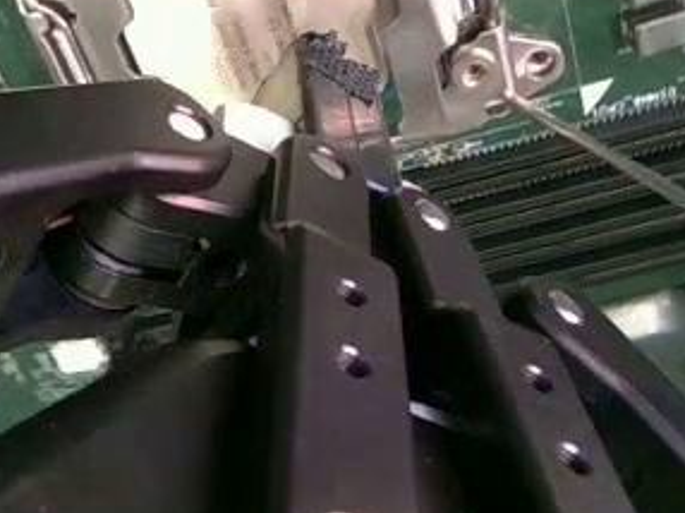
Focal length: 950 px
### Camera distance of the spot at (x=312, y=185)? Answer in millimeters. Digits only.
118

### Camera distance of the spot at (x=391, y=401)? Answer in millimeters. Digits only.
85

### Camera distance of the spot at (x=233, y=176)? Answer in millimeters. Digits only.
121

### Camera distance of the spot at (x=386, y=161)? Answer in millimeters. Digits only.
140

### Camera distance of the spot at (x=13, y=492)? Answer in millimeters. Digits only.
65

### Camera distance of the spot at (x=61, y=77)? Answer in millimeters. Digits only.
174

